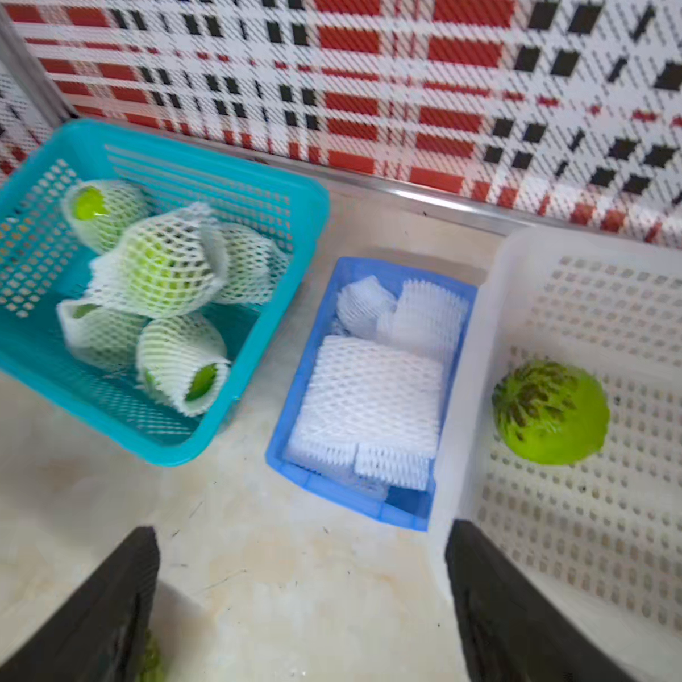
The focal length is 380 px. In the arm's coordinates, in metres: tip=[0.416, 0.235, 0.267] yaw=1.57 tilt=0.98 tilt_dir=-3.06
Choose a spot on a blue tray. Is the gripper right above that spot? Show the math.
Blue tray: pixel (383, 510)
Going straight down, the gripper lands at: (335, 562)
Offset right in the picture ≈ 0.038 m
Offset up in the picture ≈ 0.031 m
Picture right, in the arm's axes = (cos(yaw), sin(yaw)) = (cos(1.57), sin(1.57)) = (0.001, 1.000)
Picture up, in the arm's axes = (-sin(yaw), cos(yaw)) = (-1.000, 0.001)
Move = offset right × picture right + offset up × picture up = 0.038 × (0.001, 1.000) + 0.031 × (-1.000, 0.001) = (-0.031, 0.038) m
Target = tip + move = (0.416, 0.235) + (-0.031, 0.038) = (0.385, 0.273) m
Distance to move = √((-0.031)² + 0.038²) = 0.049 m
Lined up (within 0.02 m)? 0.049 ≥ 0.02, so no
